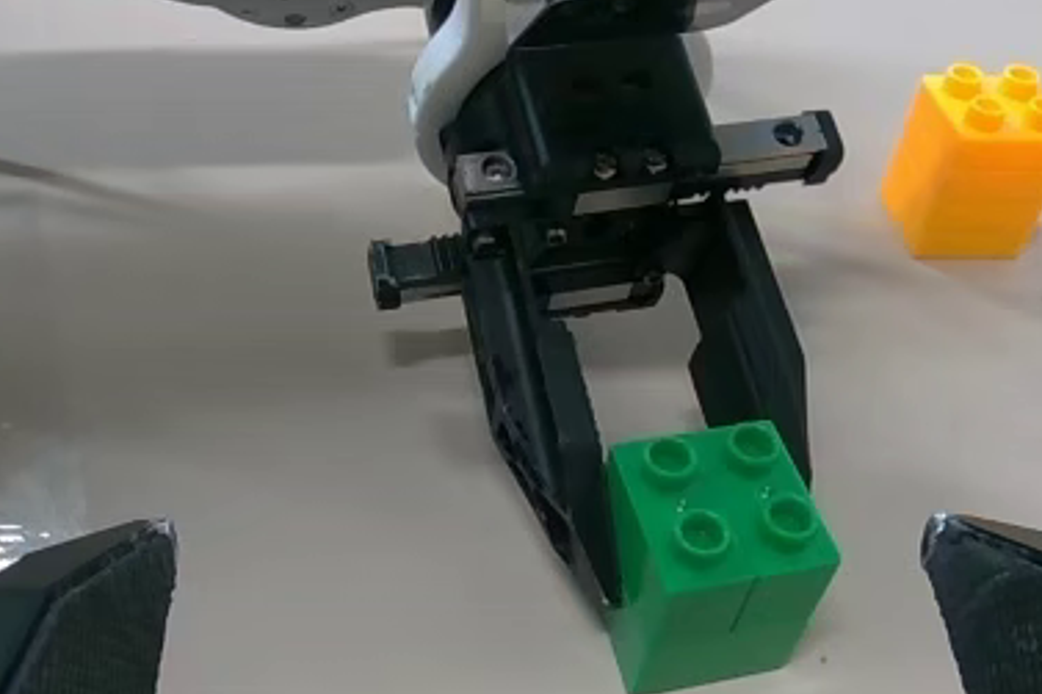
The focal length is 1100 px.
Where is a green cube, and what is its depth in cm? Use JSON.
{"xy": [728, 551], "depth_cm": 17.7}
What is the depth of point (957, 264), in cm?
29.7
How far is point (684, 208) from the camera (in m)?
0.224
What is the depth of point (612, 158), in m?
0.202
